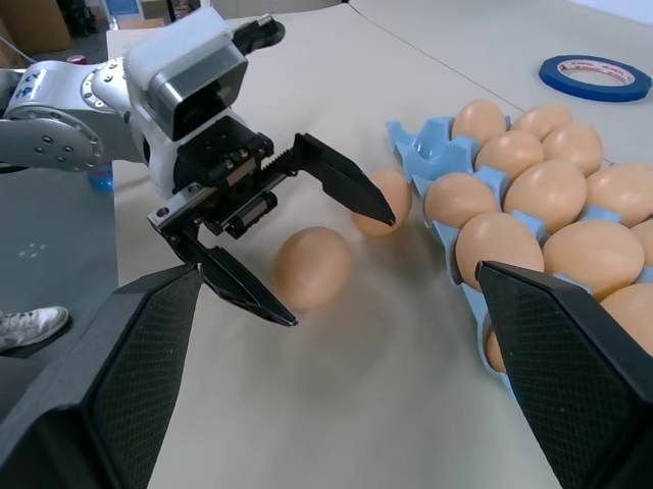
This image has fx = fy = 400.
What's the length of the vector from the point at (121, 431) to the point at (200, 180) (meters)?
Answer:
0.151
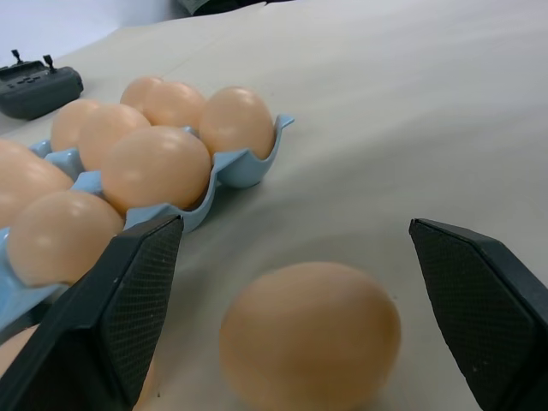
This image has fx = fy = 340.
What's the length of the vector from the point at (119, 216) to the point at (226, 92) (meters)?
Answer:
0.079
